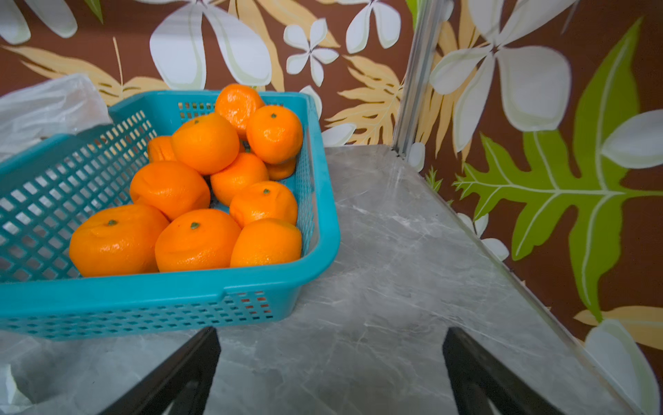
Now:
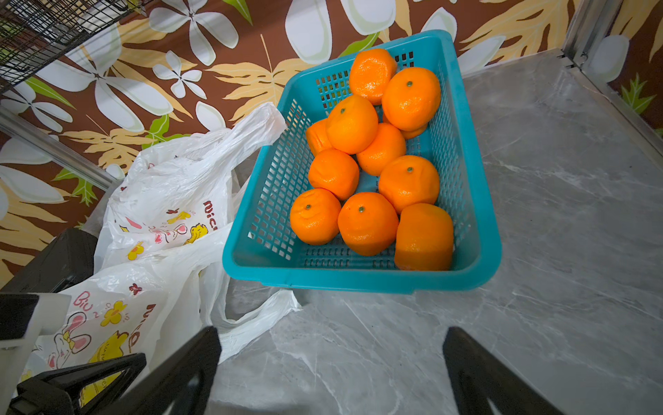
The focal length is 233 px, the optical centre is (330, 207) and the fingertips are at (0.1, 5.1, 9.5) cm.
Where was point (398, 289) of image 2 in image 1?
[198, 291]
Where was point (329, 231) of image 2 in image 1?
[140, 260]
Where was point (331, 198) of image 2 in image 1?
[156, 217]
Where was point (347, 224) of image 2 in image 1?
[168, 244]
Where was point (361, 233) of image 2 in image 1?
[186, 255]
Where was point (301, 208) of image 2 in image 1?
[99, 223]
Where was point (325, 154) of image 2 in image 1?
[164, 165]
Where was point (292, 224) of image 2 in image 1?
[71, 247]
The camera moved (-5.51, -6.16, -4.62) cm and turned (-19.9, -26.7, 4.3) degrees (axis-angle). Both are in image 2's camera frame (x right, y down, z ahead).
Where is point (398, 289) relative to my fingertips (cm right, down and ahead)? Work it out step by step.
Match in image 1: (198, 291)
Lens distortion: small
Corrected for the turn = (198, 291) rotated by (19.9, 26.7, -4.3) degrees = (325, 205)
Disparity in y = 205 - 289 = -84 px
Pixels from centre = 205 - 207 = -2 px
Depth = (focal length * move down - pixels from centre * move ahead) / disparity = (233 * (-6.16) - (-2) * (-4.62)) / (-84) = (-1435.28 - 9.24) / (-84) = -1444.52 / (-84) = 17.2 cm
Right of the camera ~ 5.1 cm
Down from the camera ~ 5.7 cm
Offset = (right, down, depth) - fingertips = (5.1, 5.7, 17.2) - (0.1, 5.1, 9.5) = (5.0, 0.6, 7.7) cm
Would closing now pinch that exact spot? no
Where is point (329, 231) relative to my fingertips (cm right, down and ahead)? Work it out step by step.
Match in image 1: (140, 260)
Lens distortion: small
Corrected for the turn = (140, 260) rotated by (19.9, 26.7, -4.3) degrees = (281, 182)
Disparity in y = 182 - 231 = -49 px
Pixels from centre = 182 - 207 = -25 px
Depth = (focal length * move down - pixels from centre * move ahead) / disparity = (233 * (-6.16) - (-25) * (-4.62)) / (-49) = (-1435.28 - 115.5) / (-49) = -1550.78 / (-49) = 31.6 cm
Right of the camera ~ -0.1 cm
Down from the camera ~ 3.1 cm
Offset = (right, down, depth) - fingertips = (-0.1, 3.1, 31.6) - (0.1, 5.1, 9.5) = (-0.2, -2.0, 22.1) cm
Would closing now pinch that exact spot? no
